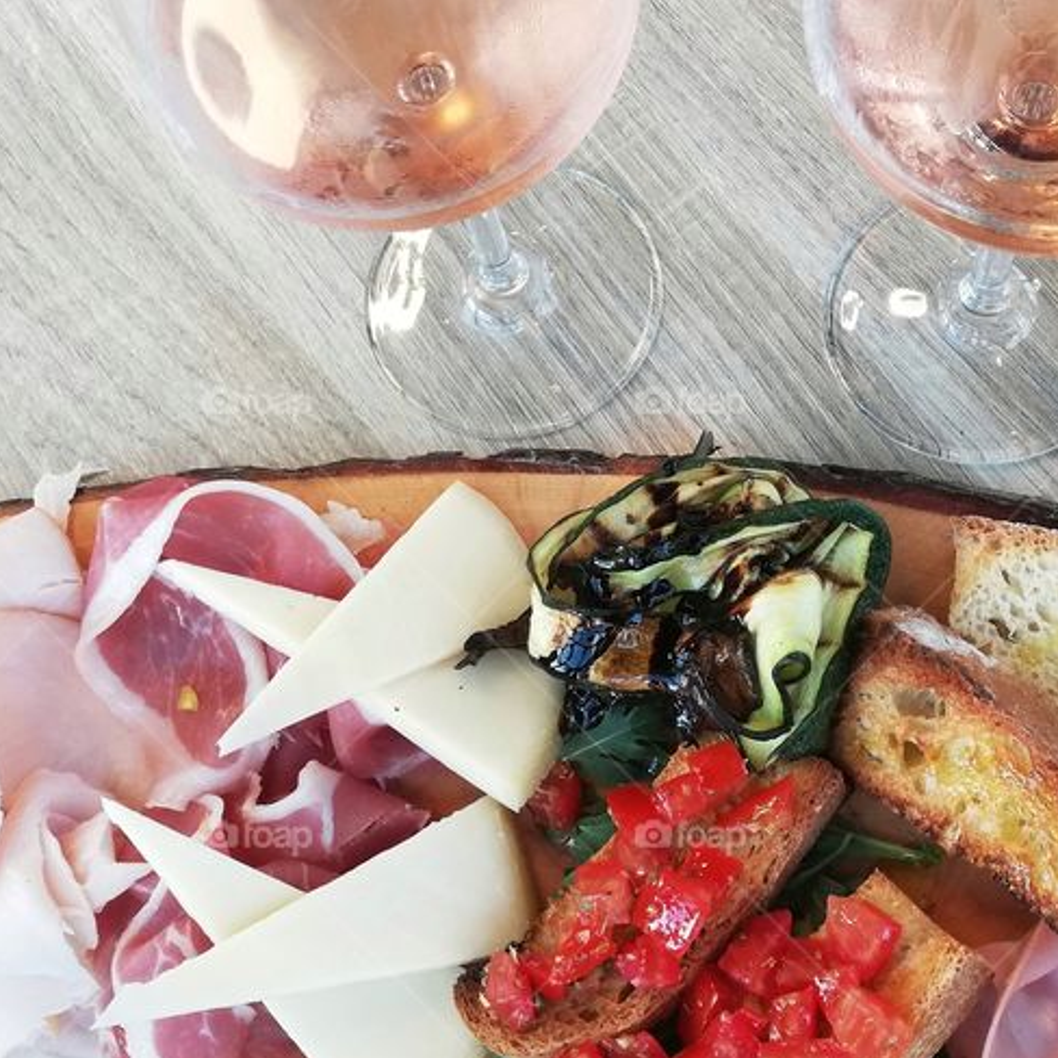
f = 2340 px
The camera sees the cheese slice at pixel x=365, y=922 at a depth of 0.551 meters.
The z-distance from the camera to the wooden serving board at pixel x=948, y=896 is 0.567 meters.
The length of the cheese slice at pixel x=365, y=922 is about 0.105 meters.
